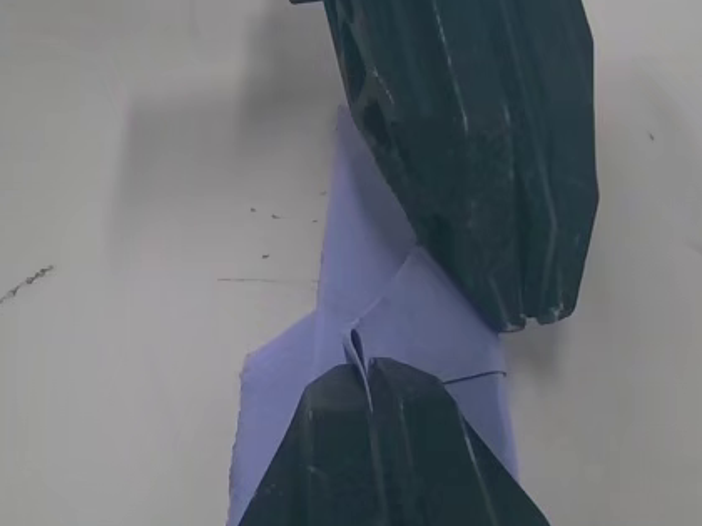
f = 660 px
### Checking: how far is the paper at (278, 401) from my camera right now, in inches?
about 4 in

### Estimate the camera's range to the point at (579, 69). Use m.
about 0.10 m

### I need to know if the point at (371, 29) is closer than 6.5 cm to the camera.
no

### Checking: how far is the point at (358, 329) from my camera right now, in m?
about 0.11 m

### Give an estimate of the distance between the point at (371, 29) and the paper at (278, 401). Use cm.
about 6 cm

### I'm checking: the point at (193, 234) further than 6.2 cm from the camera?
yes

